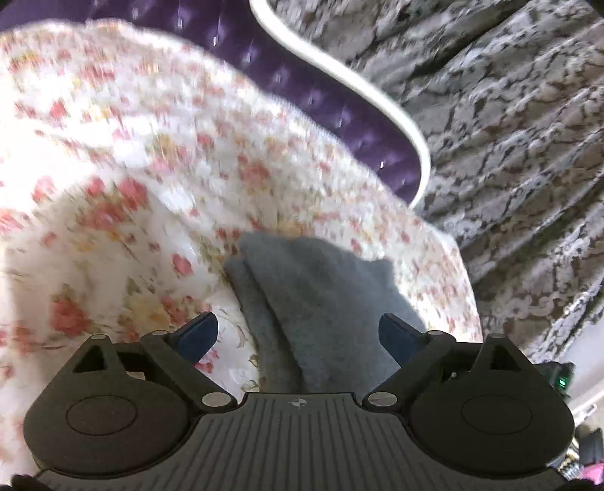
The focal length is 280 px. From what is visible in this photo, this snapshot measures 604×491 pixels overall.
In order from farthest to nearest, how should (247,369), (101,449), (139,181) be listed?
(139,181) → (247,369) → (101,449)

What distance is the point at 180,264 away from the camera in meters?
0.16

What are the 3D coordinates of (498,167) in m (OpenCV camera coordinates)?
(0.691, -0.293, 0.754)

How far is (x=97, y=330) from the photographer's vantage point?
0.349 feet

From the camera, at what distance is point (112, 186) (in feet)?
0.52

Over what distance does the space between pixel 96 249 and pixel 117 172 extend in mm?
77

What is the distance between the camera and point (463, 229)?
2.990 feet

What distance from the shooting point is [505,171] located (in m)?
0.76

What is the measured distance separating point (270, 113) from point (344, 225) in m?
0.26

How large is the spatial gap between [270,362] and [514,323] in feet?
2.96

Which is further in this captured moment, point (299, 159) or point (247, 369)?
point (299, 159)

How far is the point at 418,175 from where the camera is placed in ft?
2.63

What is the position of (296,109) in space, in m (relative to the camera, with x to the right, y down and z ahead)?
(-0.005, -0.347, 0.621)

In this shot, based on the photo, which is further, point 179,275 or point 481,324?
point 481,324

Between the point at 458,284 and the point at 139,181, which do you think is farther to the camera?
the point at 458,284

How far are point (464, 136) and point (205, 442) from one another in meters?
0.97

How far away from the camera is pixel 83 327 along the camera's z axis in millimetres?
101

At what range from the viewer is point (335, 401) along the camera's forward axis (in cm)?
6.1

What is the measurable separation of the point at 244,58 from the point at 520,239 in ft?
3.42

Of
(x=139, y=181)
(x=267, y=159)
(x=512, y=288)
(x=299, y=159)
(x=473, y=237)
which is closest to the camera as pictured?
(x=139, y=181)

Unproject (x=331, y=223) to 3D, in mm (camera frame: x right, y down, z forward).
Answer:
(44, -39, 372)

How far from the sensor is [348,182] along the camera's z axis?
0.54 metres

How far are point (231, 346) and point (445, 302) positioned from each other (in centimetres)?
53.8
